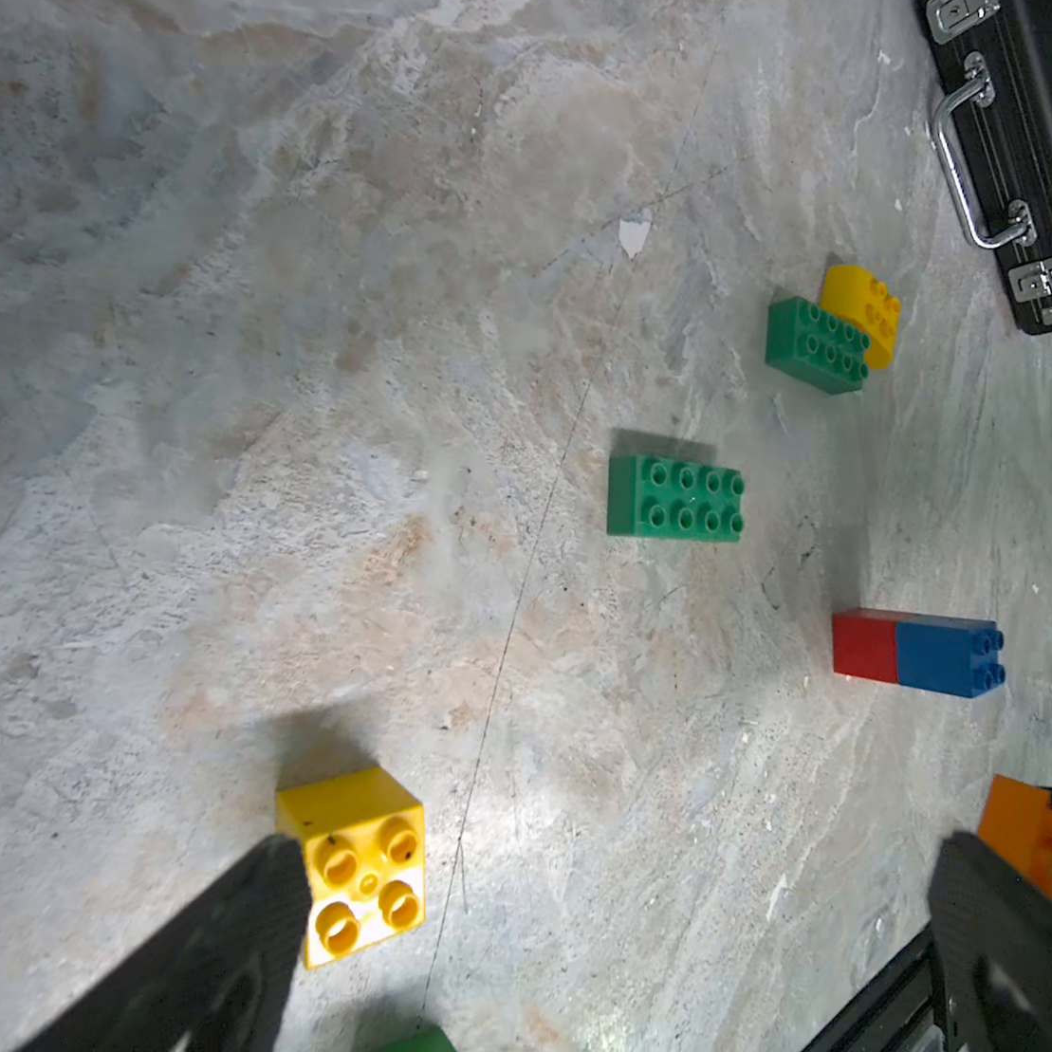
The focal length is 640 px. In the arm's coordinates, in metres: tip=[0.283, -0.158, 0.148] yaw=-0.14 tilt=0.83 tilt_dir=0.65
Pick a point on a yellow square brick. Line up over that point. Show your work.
Yellow square brick: pixel (354, 821)
Where the gripper would land: (352, 692)
Gap right in the picture ~ -0.007 m
Gap up in the picture ~ -0.026 m
Picture right, in the arm's axes = (cos(yaw), sin(yaw)) = (cos(-0.14), sin(-0.14)) = (0.990, -0.140)
Picture up, in the arm's axes = (-sin(yaw), cos(yaw)) = (0.140, 0.990)
Move = gap right * picture right + gap up * picture up = -0.007 * (0.990, -0.140) + (-0.026) * (0.140, 0.990) = (-0.011, -0.025) m
Goal = tip + move = (0.283, -0.158) + (-0.011, -0.025) = (0.272, -0.183) m
Distance to move = sqrt((-0.011)**2 + (-0.025)**2) = 0.027 m
Lined up before the move (within 0.02 m)? 0.027 >= 0.02, so no
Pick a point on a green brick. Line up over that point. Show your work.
Green brick: pixel (670, 496)
Where the gripper would land: (352, 692)
Gap right in the picture ~ 0.123 m
Gap up in the picture ~ 0.063 m
Picture right, in the arm's axes = (cos(yaw), sin(yaw)) = (cos(-0.14), sin(-0.14)) = (0.990, -0.140)
Picture up, in the arm's axes = (-sin(yaw), cos(yaw)) = (0.140, 0.990)
Move = gap right * picture right + gap up * picture up = 0.123 * (0.990, -0.140) + 0.063 * (0.140, 0.990) = (0.131, 0.045) m
Goal = tip + move = (0.283, -0.158) + (0.131, 0.045) = (0.414, -0.113) m
Distance to move = sqrt(0.131**2 + 0.045**2) = 0.139 m
Lined up before the move (within 0.02 m)? 0.139 >= 0.02, so no
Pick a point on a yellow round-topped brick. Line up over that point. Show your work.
Yellow round-topped brick: pixel (853, 295)
Where the gripper would land: (352, 692)
Gap right in the picture ~ 0.270 m
Gap up in the picture ~ 0.179 m
Picture right, in the arm's axes = (cos(yaw), sin(yaw)) = (cos(-0.14), sin(-0.14)) = (0.990, -0.140)
Picture up, in the arm's axes = (-sin(yaw), cos(yaw)) = (0.140, 0.990)
Move = gap right * picture right + gap up * picture up = 0.270 * (0.990, -0.140) + 0.179 * (0.140, 0.990) = (0.292, 0.139) m
Goal = tip + move = (0.283, -0.158) + (0.292, 0.139) = (0.575, -0.019) m
Distance to move = sqrt(0.292**2 + 0.139**2) = 0.323 m
Lined up before the move (within 0.02 m)? 0.323 >= 0.02, so no
